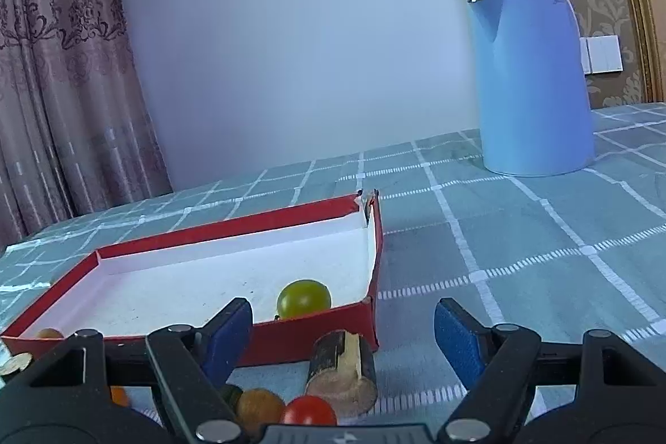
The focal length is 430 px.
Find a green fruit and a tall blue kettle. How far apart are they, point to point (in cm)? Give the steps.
Green fruit: at (302, 296), depth ≈ 25.6 cm
Tall blue kettle: at (533, 96), depth ≈ 42.9 cm
Difference in the image plane ≈ 29.4 cm
Depth difference = 42.9 − 25.6 = 17.3 cm
Total distance = √(difference in the image plane² + depth difference²) = √(29.4² + 17.3²) = 34.1 cm
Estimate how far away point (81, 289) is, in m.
0.385
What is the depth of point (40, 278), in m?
0.475
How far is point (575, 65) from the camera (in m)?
0.422
